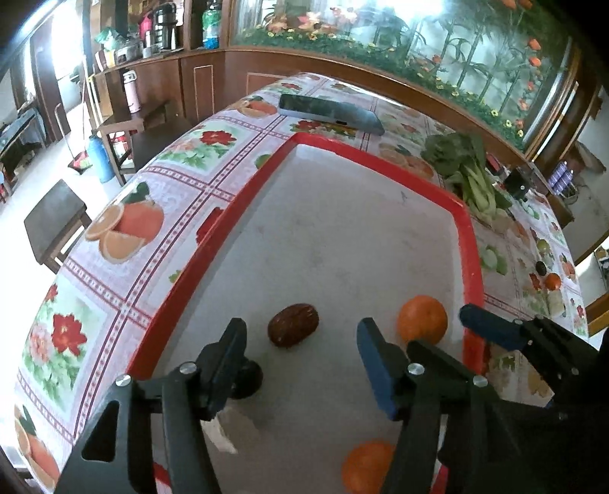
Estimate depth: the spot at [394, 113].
368mm.
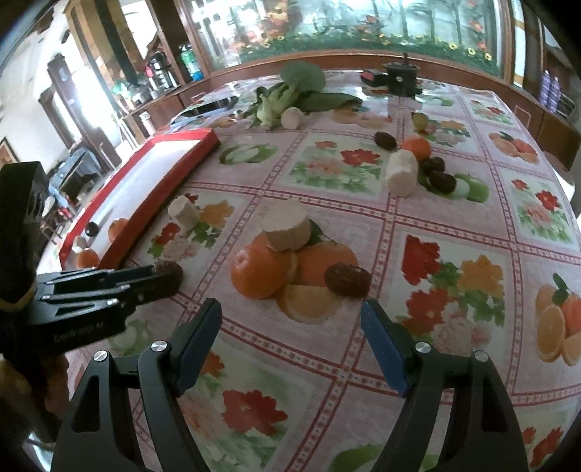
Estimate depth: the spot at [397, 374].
65mm.
